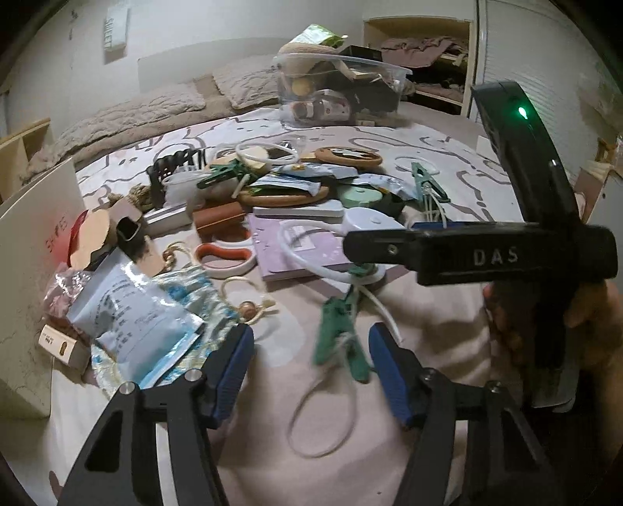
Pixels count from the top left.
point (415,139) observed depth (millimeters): 493
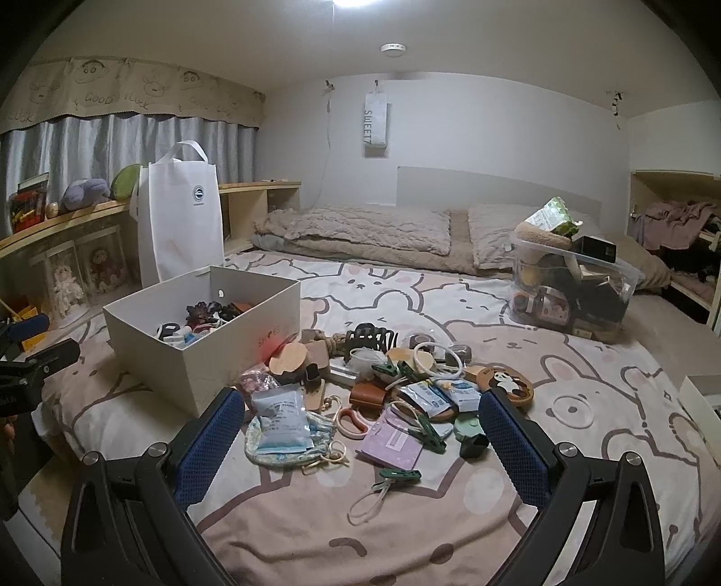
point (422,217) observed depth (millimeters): 1156
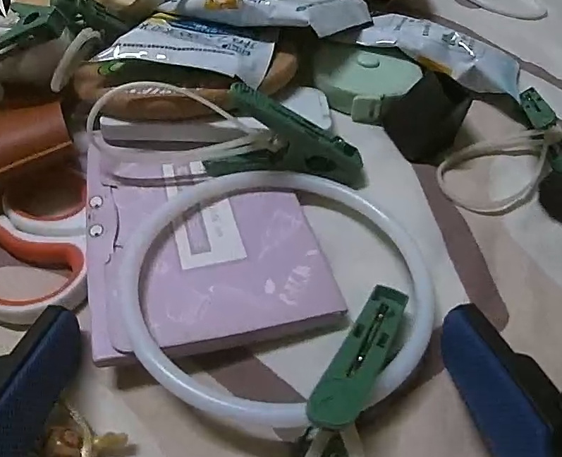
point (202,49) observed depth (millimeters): 146
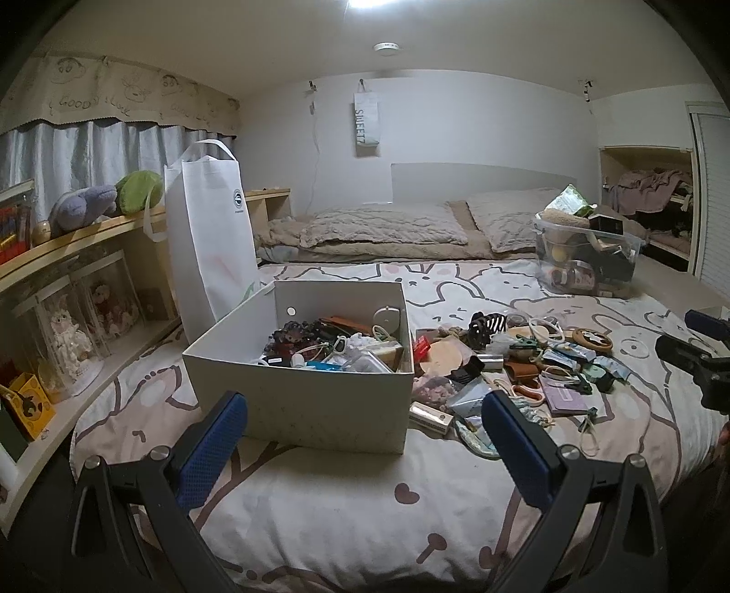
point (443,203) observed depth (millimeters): 1288
